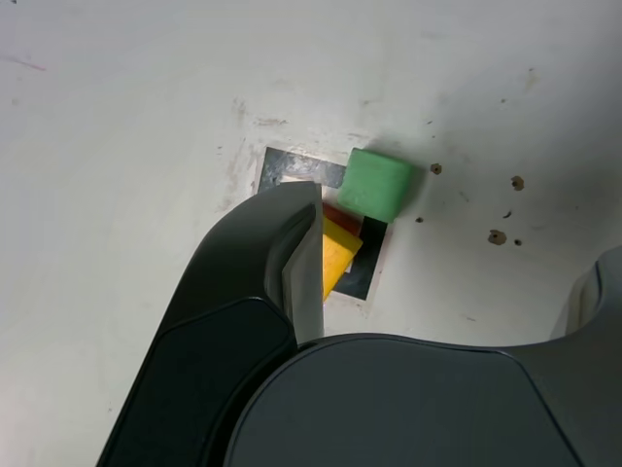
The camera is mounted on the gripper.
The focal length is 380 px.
[request] Guess how far the yellow cube located at (339, 254) is from the lens. (in inches) Round it.
[reply] approx. 10 inches
[request] The green cube located at (378, 186) is how far from the camera? (in inches) Round it.
[reply] approx. 10 inches
[request] The red cube located at (339, 215) and the spot at (140, 299): distance? (in inches) Round it.
[reply] approx. 8 inches
[request] what's the real distance the green cube located at (378, 186) to the yellow cube located at (339, 254)
(in inches) Round it.
[reply] approx. 2 inches
[request] How far is the spot at (225, 125) from where the picture was taken? (in inches) Round it.
[reply] approx. 12 inches
[request] From where this photo was taken, how far away is the spot at (365, 101)? (in inches) Round it.
[reply] approx. 11 inches
[request] Report the point-to-point distance between the spot at (225, 125) and the spot at (74, 270). (in inches) Round it.
[reply] approx. 9 inches
[request] I'd like the distance from the camera to the spot at (140, 299). (in inches) Round it.
[reply] approx. 14 inches
